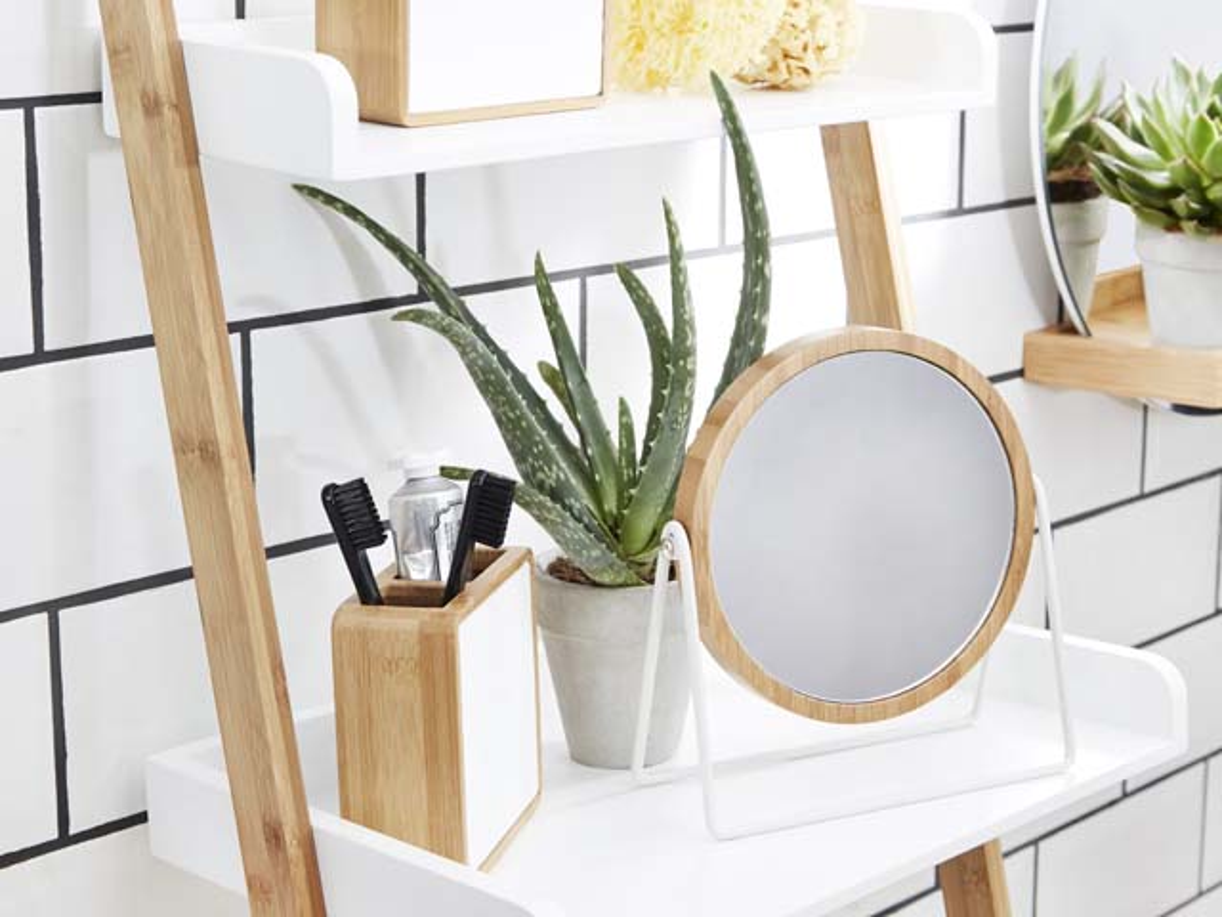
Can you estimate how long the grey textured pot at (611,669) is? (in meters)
0.1

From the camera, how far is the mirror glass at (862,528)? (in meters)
1.4

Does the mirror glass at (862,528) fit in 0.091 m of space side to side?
no

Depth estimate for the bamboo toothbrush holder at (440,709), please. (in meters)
1.2

